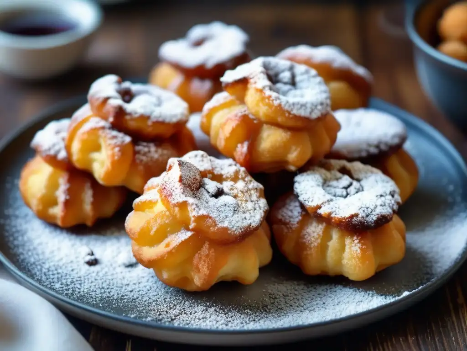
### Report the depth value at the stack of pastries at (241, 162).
457 mm

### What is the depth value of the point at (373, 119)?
508 mm

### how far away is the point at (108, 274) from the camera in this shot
457 mm

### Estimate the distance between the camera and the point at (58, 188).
487 mm

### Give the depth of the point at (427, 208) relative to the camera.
507 mm

